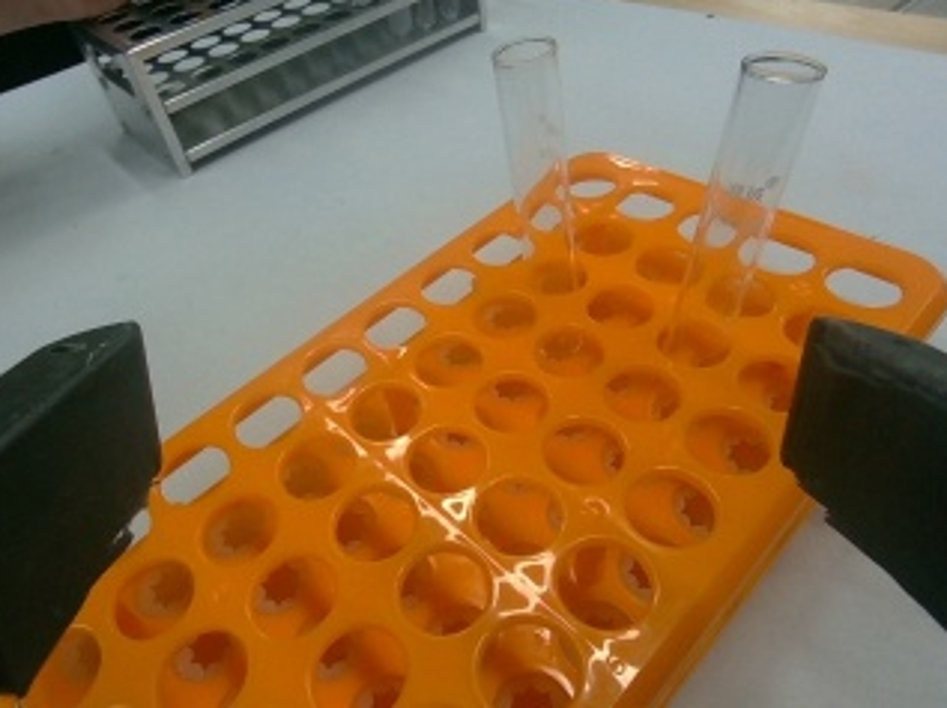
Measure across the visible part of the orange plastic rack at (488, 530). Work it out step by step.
Real size ~ 12.4 cm
Opposite edges: (290, 355), (708, 644)
Size in the image = sqrt((708 - 290)**2 + (644 - 355)**2) = 508 px
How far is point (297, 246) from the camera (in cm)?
31.1
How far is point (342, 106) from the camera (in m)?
0.409
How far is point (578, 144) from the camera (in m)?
0.335
